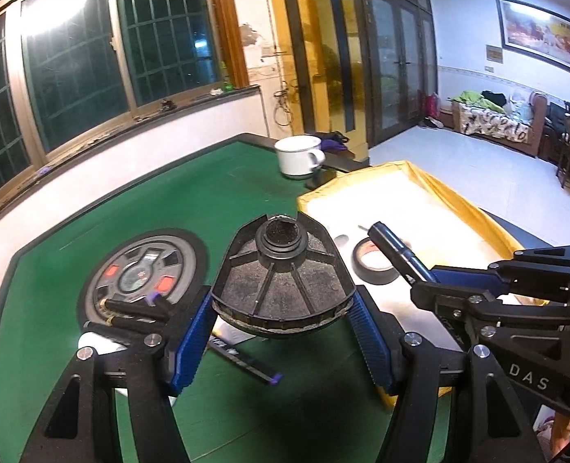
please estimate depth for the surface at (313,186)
About 43.3 centimeters.
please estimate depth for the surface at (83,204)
About 99.1 centimeters.
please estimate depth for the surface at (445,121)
About 307.4 centimeters.
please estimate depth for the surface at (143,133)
About 109.5 centimeters.
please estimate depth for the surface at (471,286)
About 11.8 centimeters.
